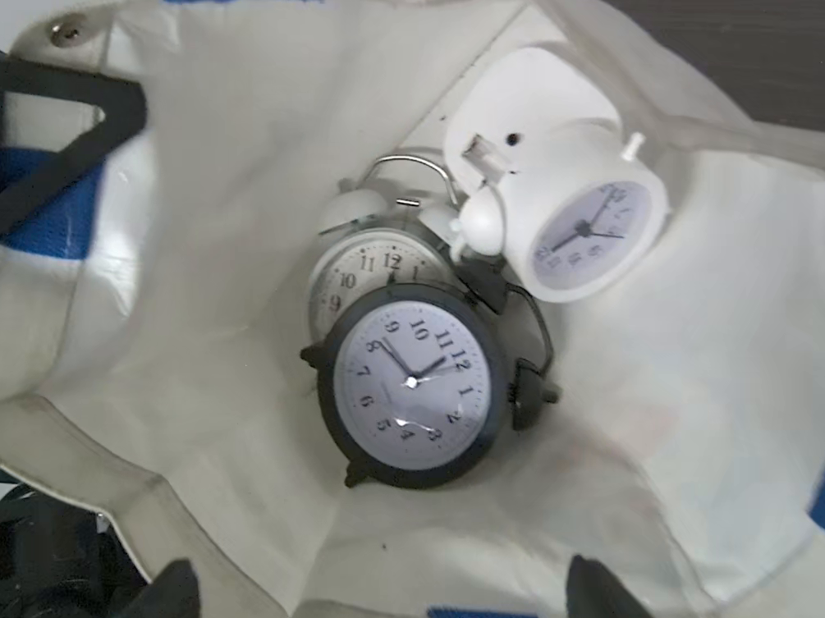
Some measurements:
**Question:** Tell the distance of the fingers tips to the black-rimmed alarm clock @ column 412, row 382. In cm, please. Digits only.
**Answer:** 19.1

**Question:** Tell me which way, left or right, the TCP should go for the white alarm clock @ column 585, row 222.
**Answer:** right

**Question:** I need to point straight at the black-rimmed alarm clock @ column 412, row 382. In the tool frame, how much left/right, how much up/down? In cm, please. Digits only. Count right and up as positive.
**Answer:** 0.8, -8.8

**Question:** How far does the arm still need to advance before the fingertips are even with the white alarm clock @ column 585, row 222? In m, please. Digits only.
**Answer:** 0.162

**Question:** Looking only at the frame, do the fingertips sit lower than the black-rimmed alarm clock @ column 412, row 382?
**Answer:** yes

